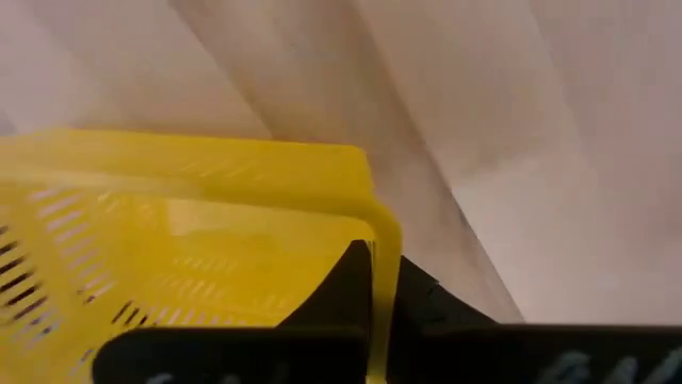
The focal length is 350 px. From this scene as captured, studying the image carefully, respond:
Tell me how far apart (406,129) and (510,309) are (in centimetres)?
9.4

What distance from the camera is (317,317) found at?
0.061m

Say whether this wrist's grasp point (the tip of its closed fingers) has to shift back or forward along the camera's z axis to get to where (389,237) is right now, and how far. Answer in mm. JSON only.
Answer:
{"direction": "back", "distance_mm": 32}

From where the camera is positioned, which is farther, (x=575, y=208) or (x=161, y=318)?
(x=161, y=318)

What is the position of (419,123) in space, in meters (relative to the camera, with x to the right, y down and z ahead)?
(0.027, -0.024, 0.116)

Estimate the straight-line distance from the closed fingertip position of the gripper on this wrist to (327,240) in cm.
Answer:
3.2

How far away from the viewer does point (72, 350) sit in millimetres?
136

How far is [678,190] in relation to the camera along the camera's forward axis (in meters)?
0.116

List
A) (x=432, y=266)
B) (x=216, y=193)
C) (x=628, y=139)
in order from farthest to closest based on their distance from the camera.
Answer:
(x=432, y=266) > (x=628, y=139) > (x=216, y=193)

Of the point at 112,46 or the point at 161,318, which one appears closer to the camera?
the point at 112,46

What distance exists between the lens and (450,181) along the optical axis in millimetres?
124

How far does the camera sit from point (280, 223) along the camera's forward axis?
138 millimetres

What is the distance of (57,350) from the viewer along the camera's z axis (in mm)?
132

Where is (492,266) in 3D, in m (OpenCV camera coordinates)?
(0.062, 0.029, 0.139)

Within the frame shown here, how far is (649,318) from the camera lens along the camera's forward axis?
14.3 cm

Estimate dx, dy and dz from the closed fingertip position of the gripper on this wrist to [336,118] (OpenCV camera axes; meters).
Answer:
(-0.012, -0.044, 0.009)

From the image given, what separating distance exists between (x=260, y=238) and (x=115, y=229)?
6.4cm

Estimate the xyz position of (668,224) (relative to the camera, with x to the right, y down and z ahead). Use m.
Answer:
(0.117, 0.011, 0.122)

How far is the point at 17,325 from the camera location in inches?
4.91

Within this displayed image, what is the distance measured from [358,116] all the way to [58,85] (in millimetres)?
109

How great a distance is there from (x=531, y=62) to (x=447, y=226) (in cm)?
6.2

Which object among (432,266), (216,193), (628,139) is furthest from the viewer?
(432,266)

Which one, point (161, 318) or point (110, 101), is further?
point (161, 318)

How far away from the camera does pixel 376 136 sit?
0.119 meters

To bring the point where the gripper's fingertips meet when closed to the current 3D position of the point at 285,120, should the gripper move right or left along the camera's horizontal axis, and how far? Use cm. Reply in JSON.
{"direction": "left", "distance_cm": 3.0}

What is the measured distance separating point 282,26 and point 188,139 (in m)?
0.050

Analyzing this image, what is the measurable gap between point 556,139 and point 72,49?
0.166 m
